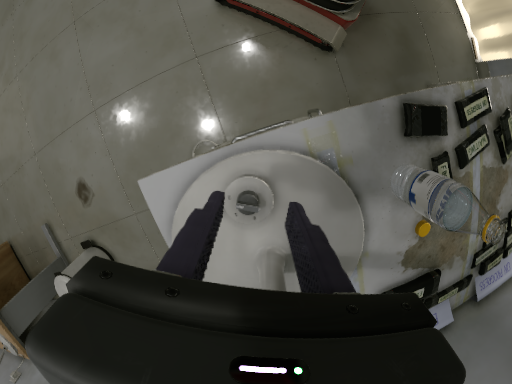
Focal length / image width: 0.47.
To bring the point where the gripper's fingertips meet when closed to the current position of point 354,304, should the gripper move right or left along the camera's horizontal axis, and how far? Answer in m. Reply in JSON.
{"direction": "right", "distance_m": 0.034}

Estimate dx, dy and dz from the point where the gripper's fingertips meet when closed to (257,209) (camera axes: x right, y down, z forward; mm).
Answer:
(2, 7, 97)

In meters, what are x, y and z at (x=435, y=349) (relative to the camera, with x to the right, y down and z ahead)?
(0.055, 0.049, 0.048)

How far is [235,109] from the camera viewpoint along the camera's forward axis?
1.034 metres

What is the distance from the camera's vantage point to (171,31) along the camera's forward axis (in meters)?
0.913

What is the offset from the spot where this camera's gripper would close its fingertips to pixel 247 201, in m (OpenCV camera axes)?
(-0.011, -0.003, 0.105)

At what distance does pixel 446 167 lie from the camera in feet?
1.093

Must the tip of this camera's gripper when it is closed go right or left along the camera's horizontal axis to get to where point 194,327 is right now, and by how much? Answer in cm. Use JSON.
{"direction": "left", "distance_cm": 1.7}

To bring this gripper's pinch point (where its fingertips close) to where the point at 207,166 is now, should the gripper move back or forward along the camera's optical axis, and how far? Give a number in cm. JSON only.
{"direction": "forward", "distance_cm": 14.4}

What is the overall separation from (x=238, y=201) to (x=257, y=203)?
0.083 feet

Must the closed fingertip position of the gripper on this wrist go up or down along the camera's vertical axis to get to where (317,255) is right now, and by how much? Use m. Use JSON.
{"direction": "down", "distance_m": 0.019}

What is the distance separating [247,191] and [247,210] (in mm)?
28

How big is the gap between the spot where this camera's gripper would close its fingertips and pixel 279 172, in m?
0.138

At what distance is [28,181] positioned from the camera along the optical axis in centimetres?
112.8

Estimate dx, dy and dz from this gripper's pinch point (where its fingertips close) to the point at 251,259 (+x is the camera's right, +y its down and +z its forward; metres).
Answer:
(-0.006, 0.087, 0.147)

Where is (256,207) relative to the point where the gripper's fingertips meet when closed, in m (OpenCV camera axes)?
(0.001, 0.004, 0.096)

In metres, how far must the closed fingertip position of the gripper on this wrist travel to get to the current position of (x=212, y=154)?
0.168

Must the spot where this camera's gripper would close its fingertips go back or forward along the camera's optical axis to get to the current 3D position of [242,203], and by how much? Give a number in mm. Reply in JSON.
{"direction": "forward", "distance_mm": 96}

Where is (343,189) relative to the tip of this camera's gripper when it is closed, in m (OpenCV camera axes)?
(0.132, -0.019, 0.138)
